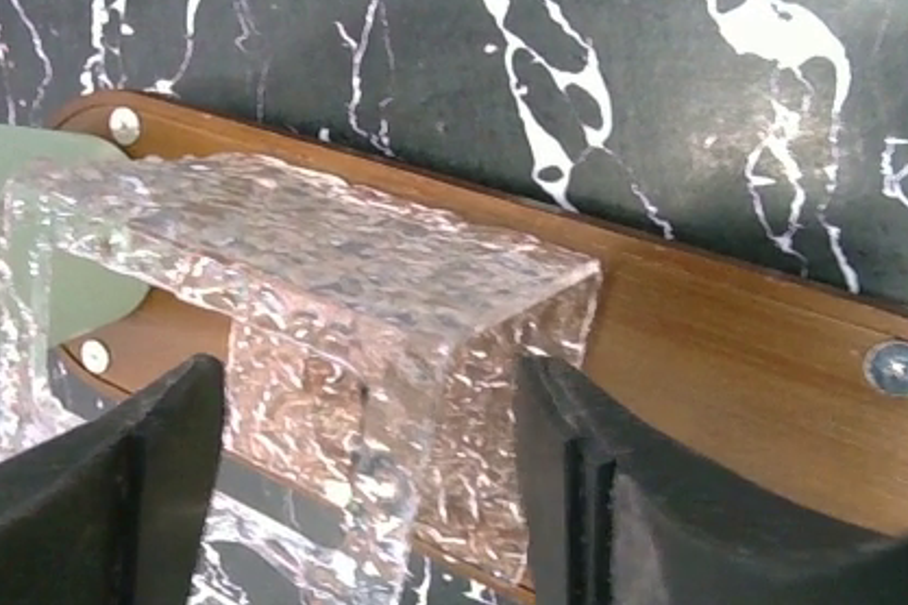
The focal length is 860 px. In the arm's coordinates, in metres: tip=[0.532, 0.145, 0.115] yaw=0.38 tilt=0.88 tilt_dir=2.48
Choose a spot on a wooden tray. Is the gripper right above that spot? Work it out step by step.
Wooden tray: pixel (741, 357)
Spot straight below the gripper: (558, 290)
Offset right in the image ≈ 0.051 m
Offset up in the image ≈ -0.006 m
Image right, in the arm's axes = (cos(yaw), sin(yaw)) = (cos(0.38), sin(0.38)) = (0.929, 0.371)
Image up, in the arm's axes = (-sin(yaw), cos(yaw)) = (-0.371, 0.929)
Move = offset right × image right + offset up × image up = 0.051 × (0.929, 0.371) + (-0.006) × (-0.371, 0.929) = (0.050, 0.013) m
Goal = tip + move = (0.532, 0.145) + (0.050, 0.013) = (0.582, 0.158) m
Length of the move = √(0.050² + 0.013²) = 0.052 m
Lined up (within 0.02 m)? 0.052 ≥ 0.02, so no
